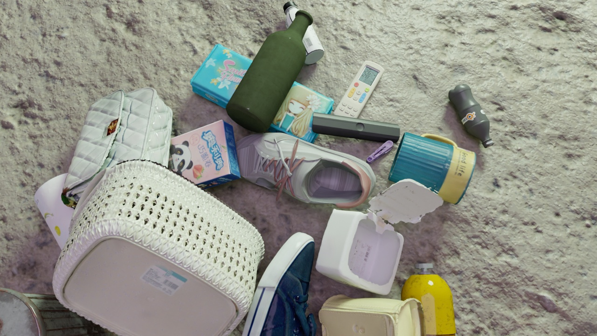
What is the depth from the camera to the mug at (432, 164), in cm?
65.4
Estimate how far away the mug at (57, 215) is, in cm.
63.7
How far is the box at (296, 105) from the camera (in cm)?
71.2
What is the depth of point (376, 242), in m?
0.541
